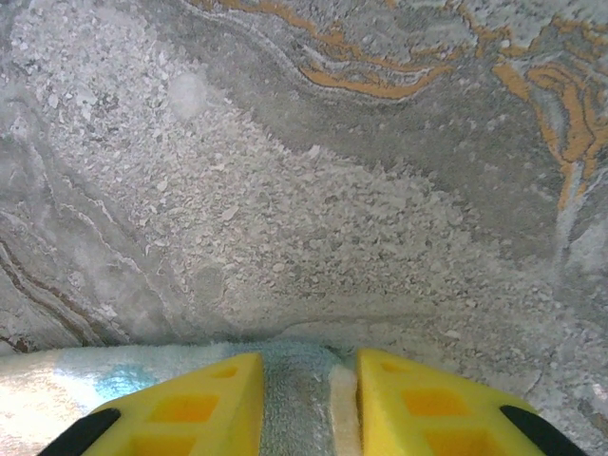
distance the spot at pixel column 419, row 408 and the spot at pixel column 120, row 137
A) 11cm B) 3cm C) 19cm D) 6cm
Answer: A)
Say how far the spot at pixel column 197, row 295 is from the spot at pixel column 507, row 187.
A) 15cm B) 25cm C) 9cm D) 5cm
Answer: C)
Does the spot at pixel column 507, row 187 sit beyond the 10cm mark from the camera?
A) No B) Yes
Answer: A)
Farther one, the spot at pixel column 419, row 408 or the spot at pixel column 359, row 192?
A) the spot at pixel column 419, row 408 B) the spot at pixel column 359, row 192
Answer: B)
The spot at pixel column 120, row 137 or the spot at pixel column 505, row 210: which one is farther away from the camera?
A) the spot at pixel column 505, row 210 B) the spot at pixel column 120, row 137
Answer: B)
Quick one: the spot at pixel column 435, row 28 nearer the lens than the spot at pixel column 197, row 295?
A) No B) Yes
Answer: B)
The spot at pixel column 505, row 210 from the spot at pixel column 435, row 28, distance?
A) 2cm B) 4cm
Answer: B)
